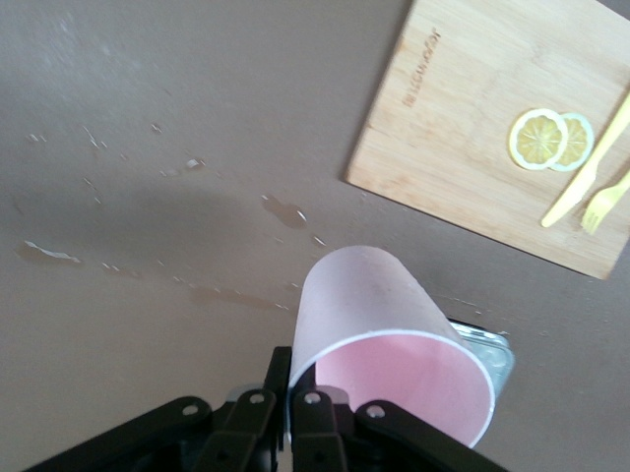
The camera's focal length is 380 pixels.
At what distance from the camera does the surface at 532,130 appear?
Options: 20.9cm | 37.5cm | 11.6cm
37.5cm
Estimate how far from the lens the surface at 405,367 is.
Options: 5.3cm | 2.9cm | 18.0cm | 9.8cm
18.0cm
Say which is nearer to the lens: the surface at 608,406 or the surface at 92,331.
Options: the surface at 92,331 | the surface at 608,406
the surface at 92,331
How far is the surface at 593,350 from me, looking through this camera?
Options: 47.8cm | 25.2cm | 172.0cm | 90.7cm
47.8cm
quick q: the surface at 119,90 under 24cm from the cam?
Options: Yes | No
No
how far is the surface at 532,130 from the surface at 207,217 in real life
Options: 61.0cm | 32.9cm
32.9cm
